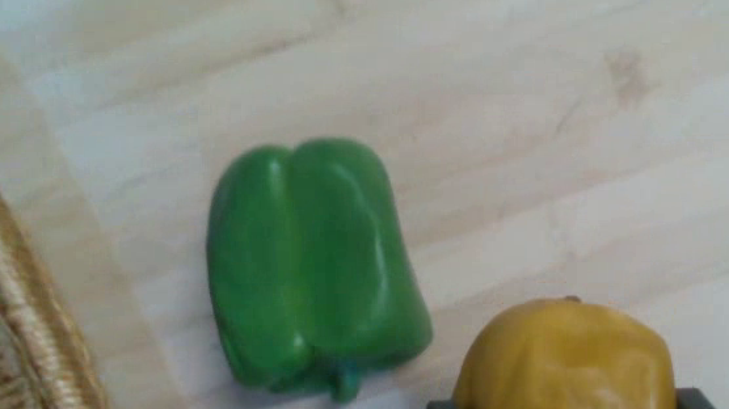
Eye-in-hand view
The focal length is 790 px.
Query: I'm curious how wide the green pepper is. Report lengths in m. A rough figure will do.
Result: 0.06 meters
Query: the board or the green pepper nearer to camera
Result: the green pepper
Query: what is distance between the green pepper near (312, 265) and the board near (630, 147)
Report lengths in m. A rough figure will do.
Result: 0.13 meters
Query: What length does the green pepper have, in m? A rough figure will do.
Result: 0.09 meters
